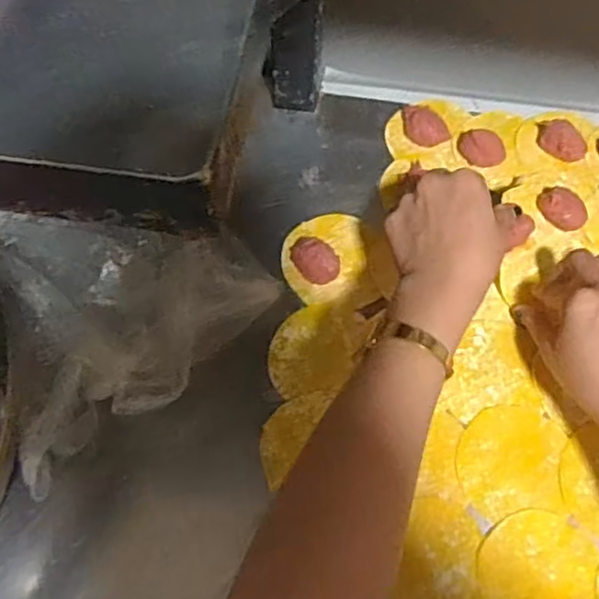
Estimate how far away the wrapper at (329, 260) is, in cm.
50.8
